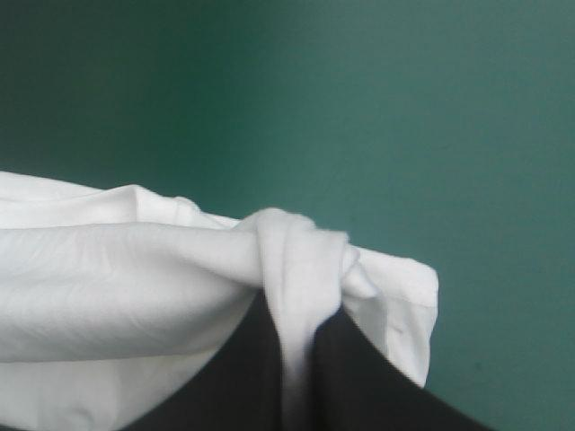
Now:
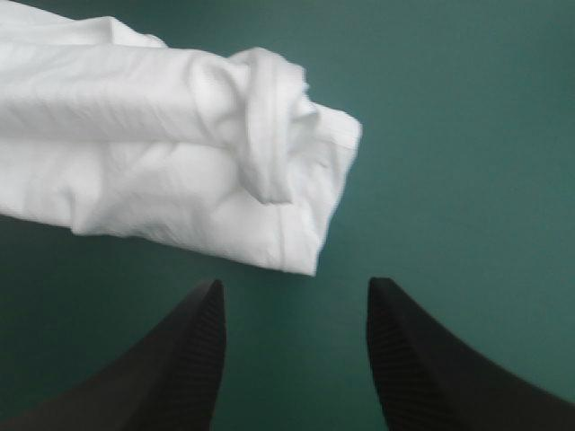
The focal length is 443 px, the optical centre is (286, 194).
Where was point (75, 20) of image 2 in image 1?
[102, 190]
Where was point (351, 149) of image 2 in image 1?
[430, 307]
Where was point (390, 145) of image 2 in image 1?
[480, 296]
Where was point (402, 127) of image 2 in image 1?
[491, 271]
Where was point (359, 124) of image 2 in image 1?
[436, 272]
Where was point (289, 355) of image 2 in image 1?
out of view
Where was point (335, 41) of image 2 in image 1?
[390, 177]
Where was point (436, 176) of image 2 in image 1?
[549, 331]
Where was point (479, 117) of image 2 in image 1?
out of view
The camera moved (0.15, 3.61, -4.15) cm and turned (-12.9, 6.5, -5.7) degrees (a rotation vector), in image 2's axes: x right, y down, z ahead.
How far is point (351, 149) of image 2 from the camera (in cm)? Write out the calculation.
Same point in image 1: (430, 307)
Lens distortion: small
Without the rotation = (430, 307) rotated by (12.9, -6.5, 5.7) degrees = (366, 214)
Disparity in y = 214 - 149 = 65 px
Pixels from centre = 214 - 194 = 20 px
Depth = (focal length × move down - pixels from centre × move ahead) / disparity = (443 × 3.61 - 20 × (-4.15)) / 65 = (1599.23 - (-83)) / 65 = 1682.23 / 65 = 25.9 cm
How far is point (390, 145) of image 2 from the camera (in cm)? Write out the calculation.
Same point in image 1: (480, 296)
Lens distortion: small
Without the rotation = (480, 296) rotated by (12.9, -6.5, 5.7) degrees = (413, 208)
Disparity in y = 208 - 145 = 63 px
Pixels from centre = 208 - 194 = 14 px
Depth = (focal length × move down - pixels from centre × move ahead) / disparity = (443 × 3.61 - 14 × (-4.15)) / 63 = (1599.23 - (-58.1)) / 63 = 1657.33 / 63 = 26.3 cm
